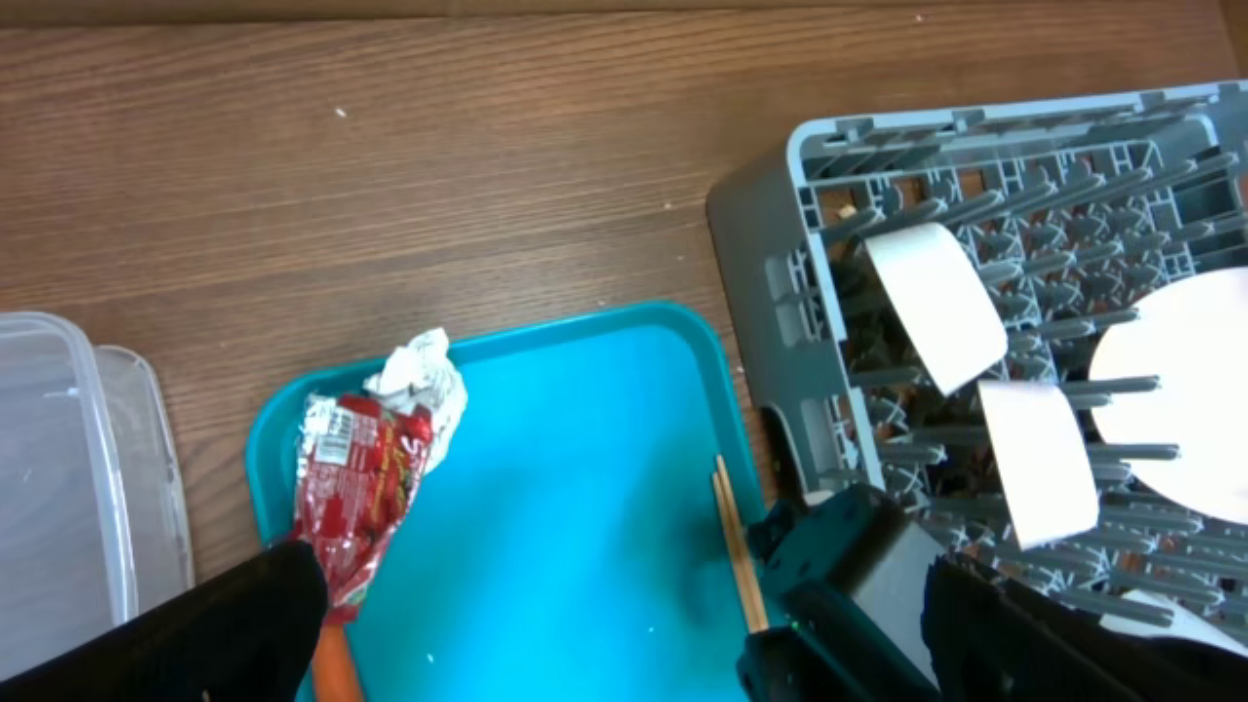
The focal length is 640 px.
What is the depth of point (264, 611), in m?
0.080
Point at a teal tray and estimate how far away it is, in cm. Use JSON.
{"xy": [552, 595], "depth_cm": 40.4}
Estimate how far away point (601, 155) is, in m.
0.461
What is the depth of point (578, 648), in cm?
40.3
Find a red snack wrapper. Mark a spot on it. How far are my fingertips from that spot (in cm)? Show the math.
Where the fingertips would meet: at (620, 576), depth: about 9.5 cm
Red snack wrapper: at (365, 441), depth: about 35.3 cm
Forward = object depth - fingertip depth = 35.3 - 9.5 = 25.8 cm
Right of the fingertips: about -14.5 cm
Down from the fingertips: about 1.6 cm
Total distance = sqrt(forward^2 + right^2 + down^2) = sqrt(25.8^2 + (-14.5)^2 + 1.6^2) = 29.6 cm
